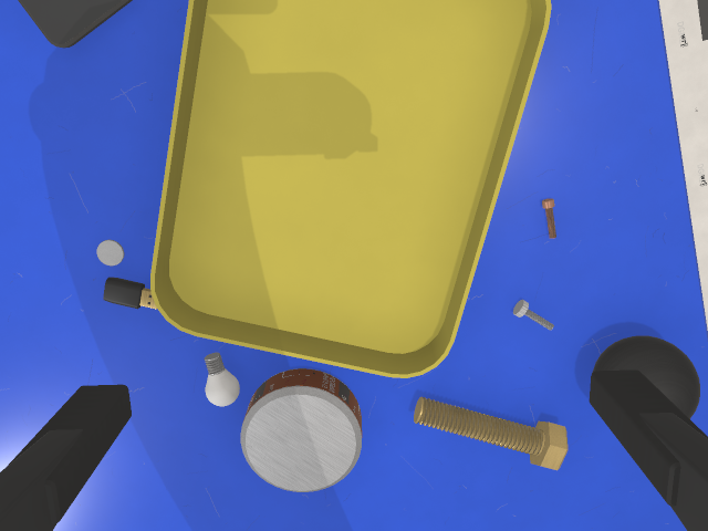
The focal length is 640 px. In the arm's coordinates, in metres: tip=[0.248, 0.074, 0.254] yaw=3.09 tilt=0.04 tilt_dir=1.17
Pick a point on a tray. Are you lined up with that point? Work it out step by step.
Tray: at (339, 172)
Spot straight below the gripper: (360, 169)
Offset right in the picture ≈ -0.014 m
Offset up in the picture ≈ -0.002 m
Picture right, in the arm's axes = (cos(yaw), sin(yaw)) = (cos(3.09), sin(3.09)) = (-0.999, 0.052)
Picture up, in the arm's axes = (-sin(yaw), cos(yaw)) = (-0.052, -0.999)
Move = offset right × picture right + offset up × picture up = -0.014 × (-0.999, 0.052) + (-0.002) × (-0.052, -0.999) = (0.014, 0.001) m
Target = tip + move = (0.248, 0.074) + (0.014, 0.001) = (0.262, 0.075) m
Length of the move = √(0.014² + 0.001²) = 0.014 m
Lined up (within 0.02 m)? 0.014 < 0.02, so yes
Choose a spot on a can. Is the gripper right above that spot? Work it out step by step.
Can: at (302, 430)
Spot straight below the gripper: (360, 169)
Offset right in the picture ≈ -0.044 m
Offset up in the picture ≈ -0.175 m
Picture right, in the arm's axes = (cos(yaw), sin(yaw)) = (cos(3.09), sin(3.09)) = (-0.999, 0.052)
Picture up, in the arm's axes = (-sin(yaw), cos(yaw)) = (-0.052, -0.999)
Move = offset right × picture right + offset up × picture up = -0.044 × (-0.999, 0.052) + (-0.175) × (-0.052, -0.999) = (0.053, 0.173) m
Target = tip + move = (0.248, 0.074) + (0.053, 0.173) = (0.301, 0.247) m
Length of the move = √(0.053² + 0.173²) = 0.181 m
Lined up (within 0.02 m)? 0.181 ≥ 0.02, so no
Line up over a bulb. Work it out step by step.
Bulb: at (220, 382)
Spot straight below the gripper: (360, 169)
Offset right in the picture ≈ -0.101 m
Offset up in the picture ≈ -0.143 m
Picture right, in the arm's axes = (cos(yaw), sin(yaw)) = (cos(3.09), sin(3.09)) = (-0.999, 0.052)
Picture up, in the arm's axes = (-sin(yaw), cos(yaw)) = (-0.052, -0.999)
Move = offset right × picture right + offset up × picture up = -0.101 × (-0.999, 0.052) + (-0.143) × (-0.052, -0.999) = (0.108, 0.138) m
Target = tip + move = (0.248, 0.074) + (0.108, 0.138) = (0.356, 0.212) m
Length of the move = √(0.108² + 0.138²) = 0.175 m
Lined up to begin with (within 0.02 m)? 0.175 ≥ 0.02, so no
